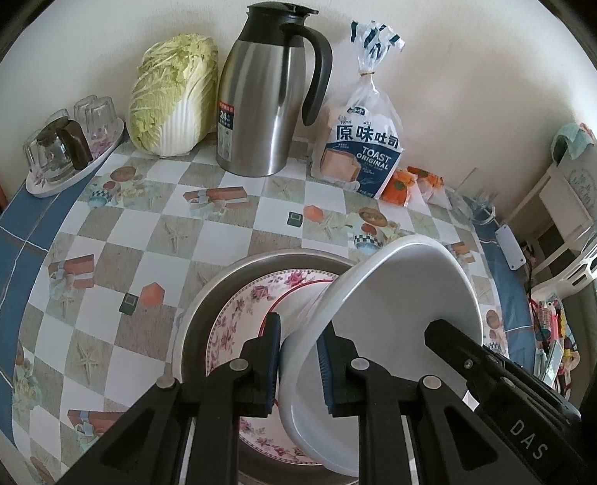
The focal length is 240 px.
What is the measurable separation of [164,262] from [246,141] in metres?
0.207

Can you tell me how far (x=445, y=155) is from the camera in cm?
47.6

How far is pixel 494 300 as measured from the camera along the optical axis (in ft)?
1.151

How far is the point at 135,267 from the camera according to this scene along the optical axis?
0.794 feet

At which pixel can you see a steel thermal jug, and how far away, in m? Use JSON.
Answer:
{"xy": [266, 97], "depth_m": 0.280}

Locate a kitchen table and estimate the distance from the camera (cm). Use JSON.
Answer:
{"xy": [103, 287], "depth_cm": 21.5}

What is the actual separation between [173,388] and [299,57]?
0.362 meters

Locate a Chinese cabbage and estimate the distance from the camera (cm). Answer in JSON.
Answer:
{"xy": [173, 97], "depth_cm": 25.4}

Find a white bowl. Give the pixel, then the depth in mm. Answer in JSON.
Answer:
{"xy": [405, 302], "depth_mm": 133}

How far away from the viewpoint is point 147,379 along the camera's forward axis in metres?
0.177

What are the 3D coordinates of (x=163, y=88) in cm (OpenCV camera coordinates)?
(-18.3, -21.6, 23.7)

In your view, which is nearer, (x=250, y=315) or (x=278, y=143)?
(x=250, y=315)

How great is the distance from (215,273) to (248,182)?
0.169 metres

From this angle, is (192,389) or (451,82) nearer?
(192,389)

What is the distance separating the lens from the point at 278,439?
139mm

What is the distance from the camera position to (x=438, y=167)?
508 mm

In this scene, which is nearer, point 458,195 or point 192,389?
point 192,389

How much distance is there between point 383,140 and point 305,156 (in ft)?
0.552

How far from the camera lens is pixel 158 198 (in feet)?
1.010

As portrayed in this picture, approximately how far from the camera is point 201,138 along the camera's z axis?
0.365 meters

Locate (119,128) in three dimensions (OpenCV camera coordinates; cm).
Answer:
(-39.2, -26.2, 37.0)
